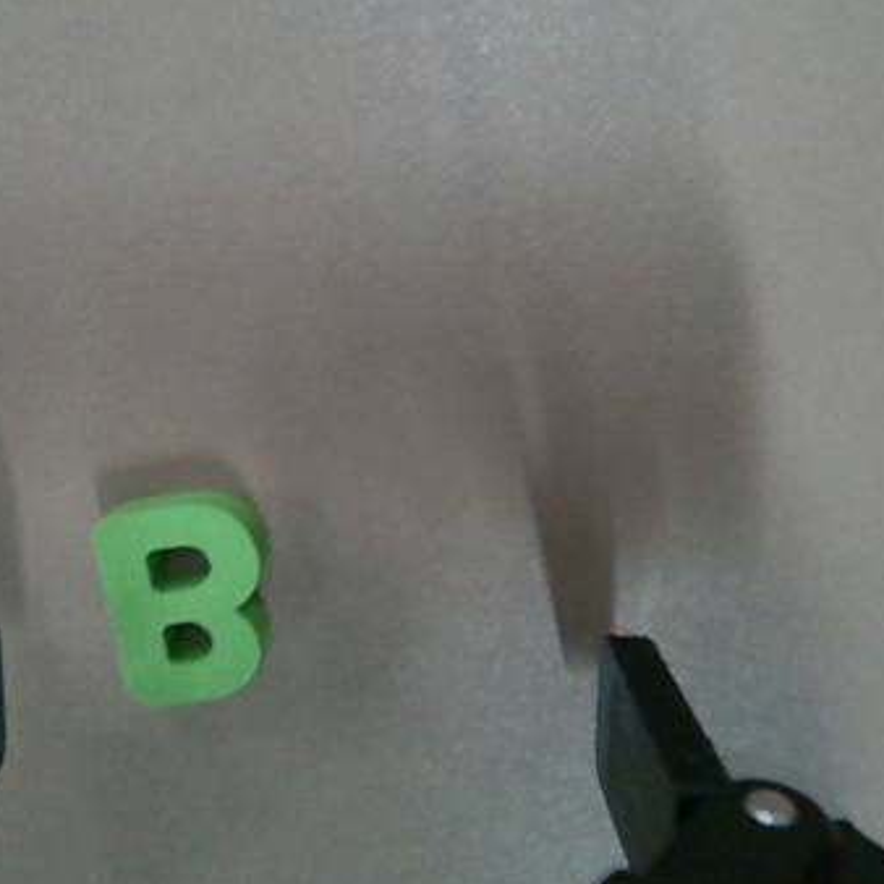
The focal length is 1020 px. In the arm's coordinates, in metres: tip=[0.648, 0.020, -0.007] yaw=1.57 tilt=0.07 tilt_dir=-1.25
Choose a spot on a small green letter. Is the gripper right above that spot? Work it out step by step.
Small green letter: pixel (181, 555)
Spot straight below the gripper: (303, 682)
Gap right in the image ≈ -0.017 m
Gap up in the image ≈ 0.023 m
Image right, in the arm's axes = (cos(yaw), sin(yaw)) = (cos(1.57), sin(1.57)) = (0.001, 1.000)
Image up, in the arm's axes = (-sin(yaw), cos(yaw)) = (-1.000, 0.001)
Move = gap right × image right + gap up × image up = -0.017 × (0.001, 1.000) + 0.023 × (-1.000, 0.001) = (-0.023, -0.017) m
Target = tip + move = (0.648, 0.020) + (-0.023, -0.017) = (0.625, 0.003) m
Length of the move = √((-0.023)² + (-0.017)²) = 0.029 m
Lined up (within 0.02 m)? 0.029 ≥ 0.02, so no
